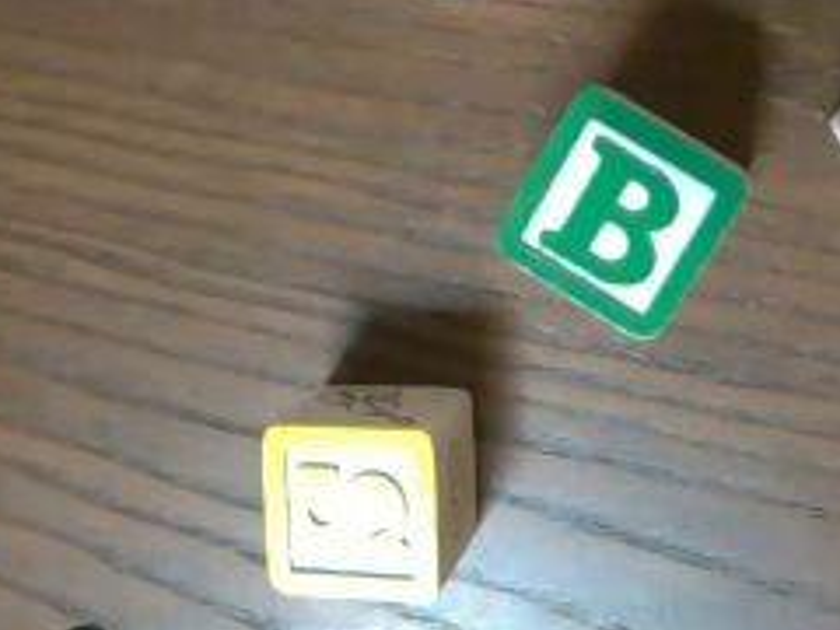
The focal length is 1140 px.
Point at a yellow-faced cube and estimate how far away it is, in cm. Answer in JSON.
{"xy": [369, 453], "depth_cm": 18.9}
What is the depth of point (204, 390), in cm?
22.5
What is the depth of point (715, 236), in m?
0.173
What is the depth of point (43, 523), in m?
0.237
